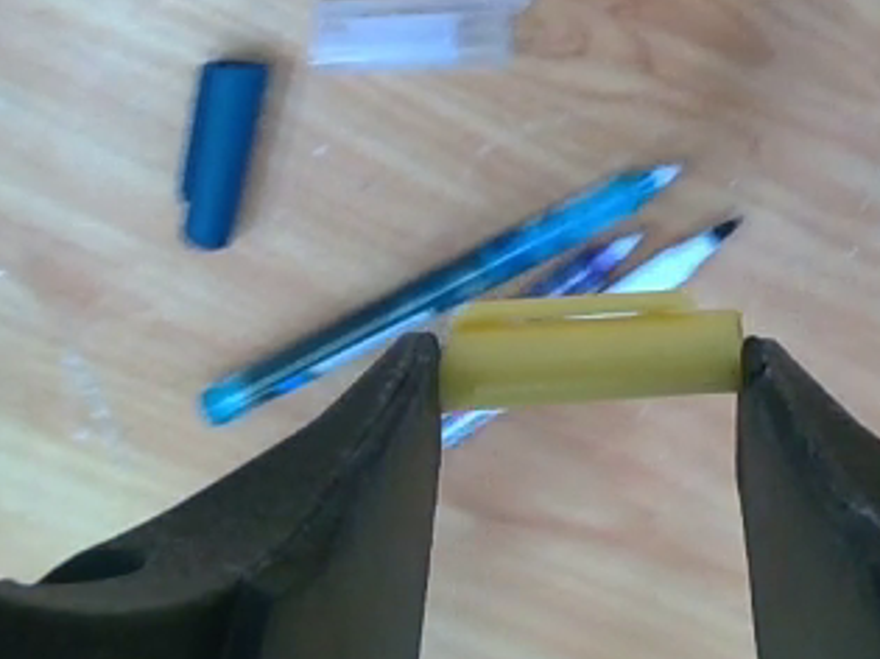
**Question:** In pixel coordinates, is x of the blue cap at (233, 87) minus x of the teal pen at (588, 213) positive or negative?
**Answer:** negative

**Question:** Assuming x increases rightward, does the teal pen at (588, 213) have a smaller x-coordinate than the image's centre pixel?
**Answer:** no

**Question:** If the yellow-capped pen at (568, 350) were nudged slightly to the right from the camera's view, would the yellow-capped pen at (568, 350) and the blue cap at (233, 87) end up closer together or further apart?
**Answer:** further apart

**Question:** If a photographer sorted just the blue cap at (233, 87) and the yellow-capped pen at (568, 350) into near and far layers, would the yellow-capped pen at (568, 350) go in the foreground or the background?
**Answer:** the foreground

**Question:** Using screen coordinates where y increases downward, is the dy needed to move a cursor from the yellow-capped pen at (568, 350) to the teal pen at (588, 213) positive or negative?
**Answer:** negative

